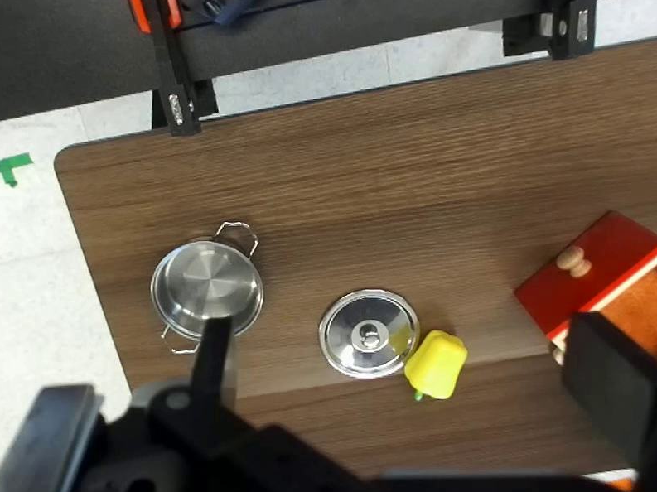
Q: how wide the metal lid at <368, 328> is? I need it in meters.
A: Maybe 0.096 m.
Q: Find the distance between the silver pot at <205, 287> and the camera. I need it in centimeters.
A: It's 57.4 cm away.
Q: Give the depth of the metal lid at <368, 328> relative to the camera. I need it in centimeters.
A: Maybe 59.0 cm.
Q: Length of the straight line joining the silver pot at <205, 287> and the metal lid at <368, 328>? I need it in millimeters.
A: My estimate is 161 mm.
